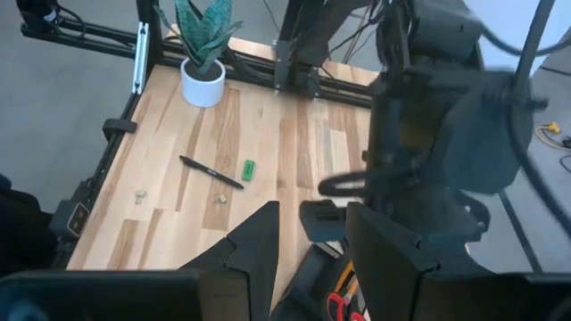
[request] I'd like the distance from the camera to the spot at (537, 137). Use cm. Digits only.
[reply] 254.8
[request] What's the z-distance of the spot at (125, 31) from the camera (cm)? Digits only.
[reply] 72.4
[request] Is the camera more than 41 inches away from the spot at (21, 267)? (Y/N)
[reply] N
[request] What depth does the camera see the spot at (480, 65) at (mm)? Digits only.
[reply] 232
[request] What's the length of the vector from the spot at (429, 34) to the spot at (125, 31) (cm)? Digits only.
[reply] 75.5
